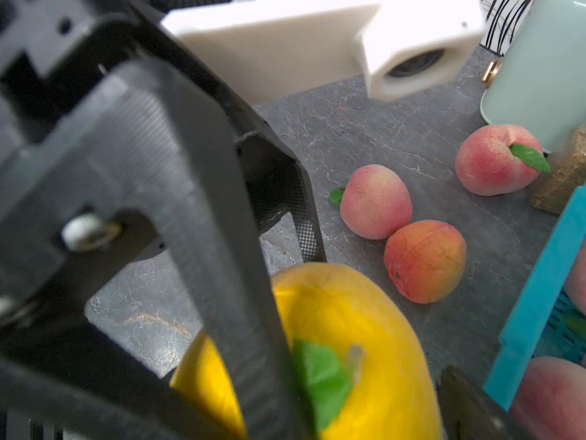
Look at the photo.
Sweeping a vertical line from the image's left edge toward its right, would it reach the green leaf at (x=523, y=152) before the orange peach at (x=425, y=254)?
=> no
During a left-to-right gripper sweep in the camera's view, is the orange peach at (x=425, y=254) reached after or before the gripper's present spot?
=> after
